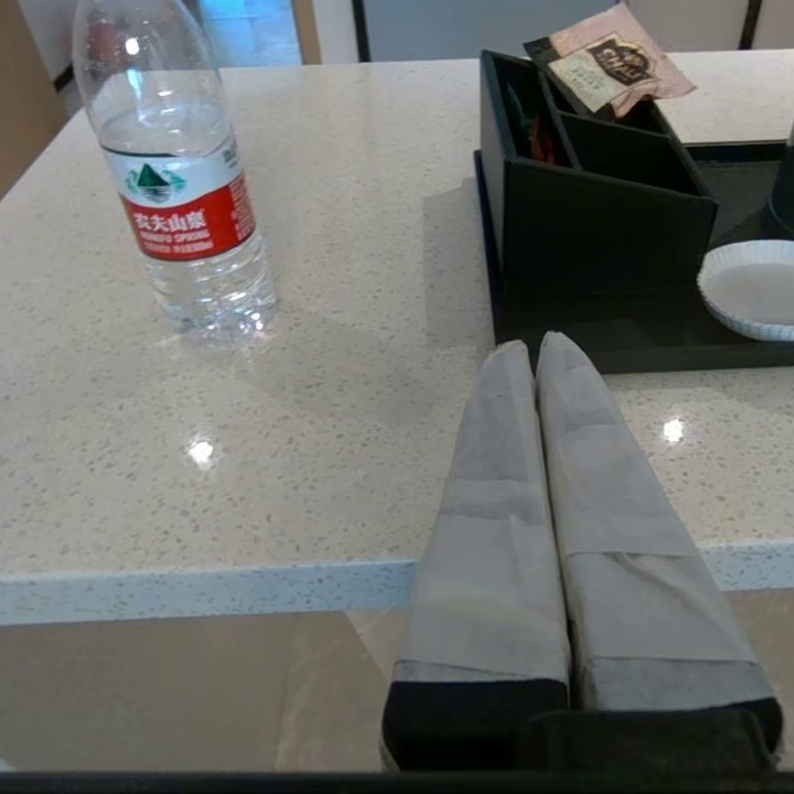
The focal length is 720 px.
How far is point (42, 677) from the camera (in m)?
0.47
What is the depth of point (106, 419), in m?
0.37
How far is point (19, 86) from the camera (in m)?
2.22
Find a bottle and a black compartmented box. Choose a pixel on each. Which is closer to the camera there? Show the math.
Bottle: at (145, 73), depth ≈ 27.7 cm
Black compartmented box: at (605, 218), depth ≈ 37.5 cm
Compare the depths: 27.7 < 37.5
Closer: bottle
